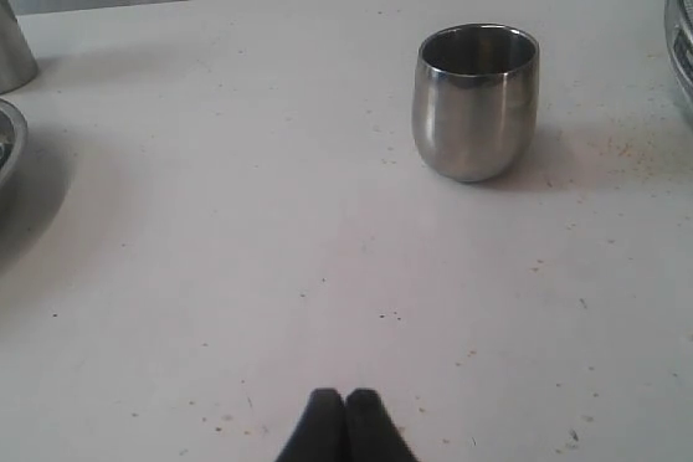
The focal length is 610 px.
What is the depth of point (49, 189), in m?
0.416
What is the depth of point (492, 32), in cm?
36.5
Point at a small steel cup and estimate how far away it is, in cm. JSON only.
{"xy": [502, 75], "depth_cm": 32.1}
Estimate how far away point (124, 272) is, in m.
0.344
